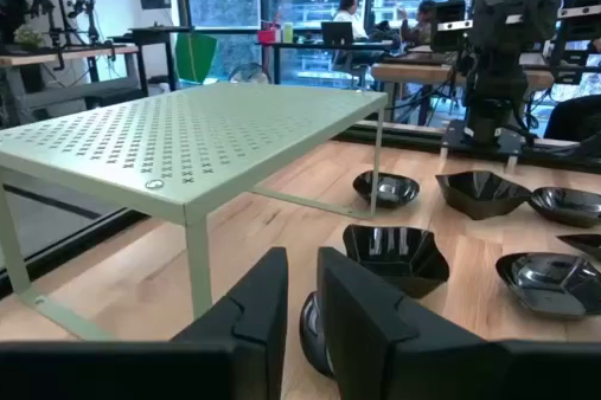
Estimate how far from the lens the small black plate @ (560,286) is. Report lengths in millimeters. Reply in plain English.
Roughly 321 mm from the viewpoint.
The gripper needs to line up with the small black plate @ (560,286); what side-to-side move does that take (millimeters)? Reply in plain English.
235 mm to the right, roughly.
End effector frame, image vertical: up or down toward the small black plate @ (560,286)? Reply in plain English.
Should be down.
